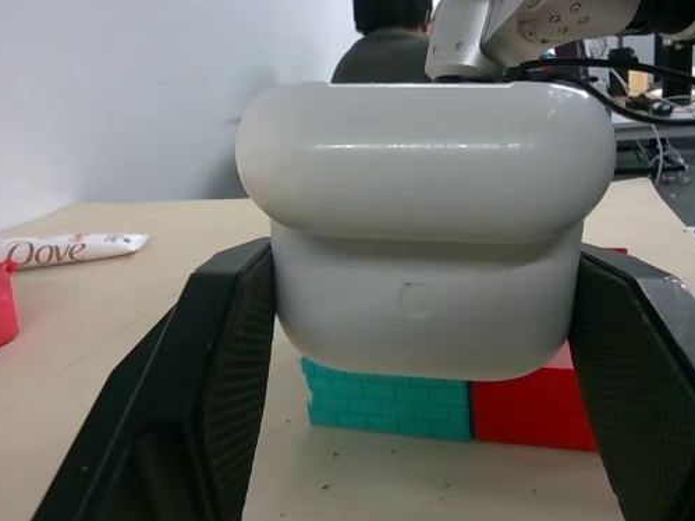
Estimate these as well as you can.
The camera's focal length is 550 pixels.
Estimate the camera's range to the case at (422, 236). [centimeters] 7.9 cm
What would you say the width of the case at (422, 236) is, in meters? 0.049 m
